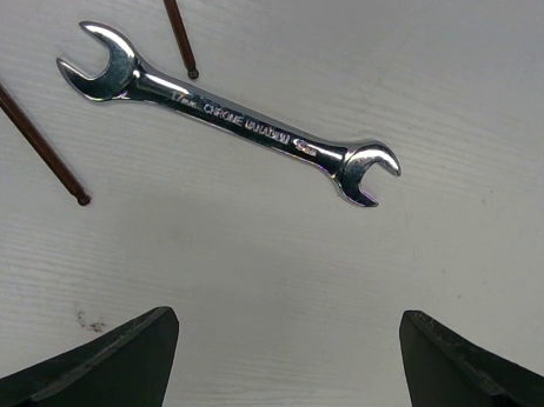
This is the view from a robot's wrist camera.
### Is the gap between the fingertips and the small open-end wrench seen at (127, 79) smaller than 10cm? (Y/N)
N

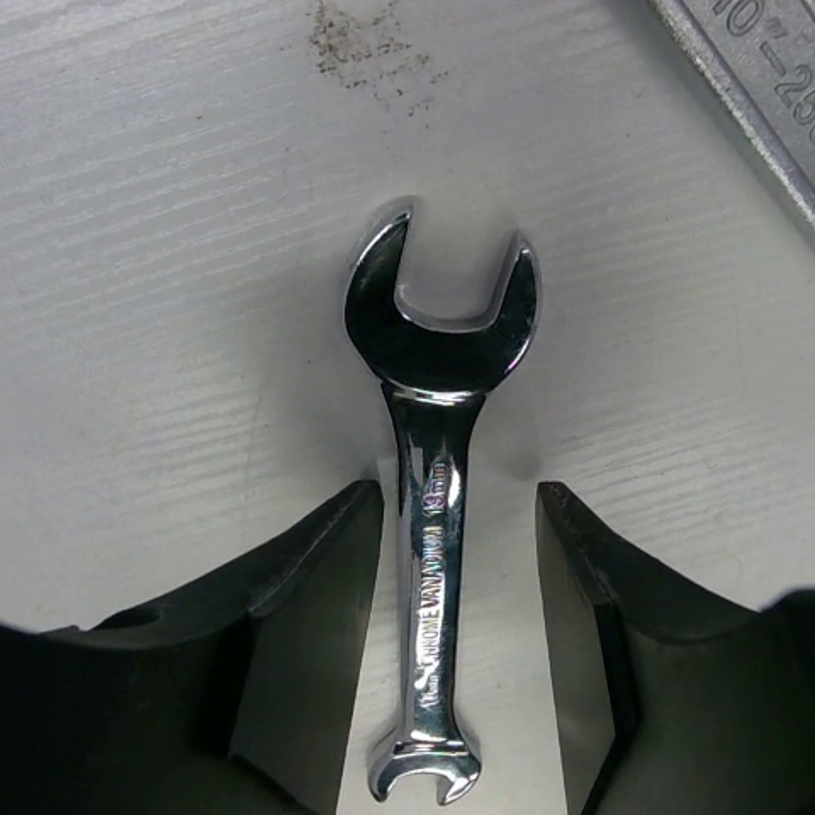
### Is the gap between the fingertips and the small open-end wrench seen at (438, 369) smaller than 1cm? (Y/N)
N

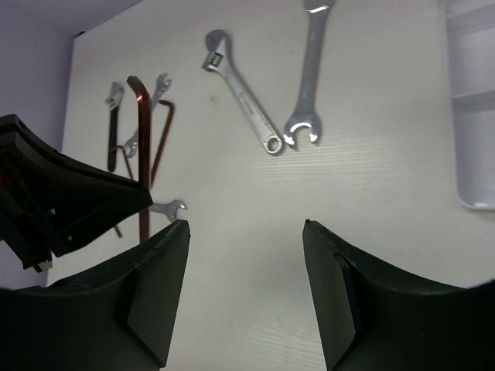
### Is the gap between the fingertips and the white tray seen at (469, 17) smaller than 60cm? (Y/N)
Y

